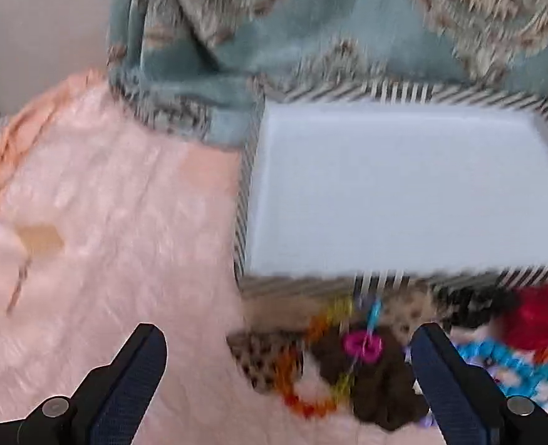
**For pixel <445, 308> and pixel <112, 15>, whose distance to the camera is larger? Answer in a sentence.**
I think pixel <112, 15>.

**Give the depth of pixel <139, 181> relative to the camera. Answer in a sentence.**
That's 369 millimeters.

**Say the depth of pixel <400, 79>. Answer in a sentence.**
It's about 400 millimeters away.

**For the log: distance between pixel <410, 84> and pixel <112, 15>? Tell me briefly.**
Looks like 365 millimeters.

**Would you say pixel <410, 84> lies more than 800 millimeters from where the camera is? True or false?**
false

